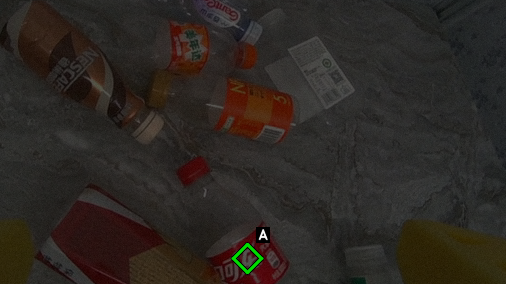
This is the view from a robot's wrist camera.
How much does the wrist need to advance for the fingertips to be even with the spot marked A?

Around 15.8cm.

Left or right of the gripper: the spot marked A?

Right.

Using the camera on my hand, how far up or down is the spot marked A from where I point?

18.3cm down.

